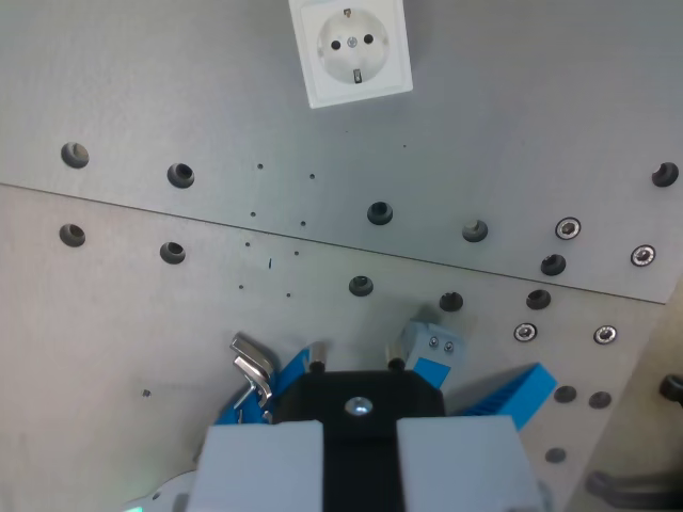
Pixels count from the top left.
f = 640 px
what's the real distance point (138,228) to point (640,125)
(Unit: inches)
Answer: approximately 13.9 in
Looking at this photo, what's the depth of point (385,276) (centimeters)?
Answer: approximately 48.3 cm
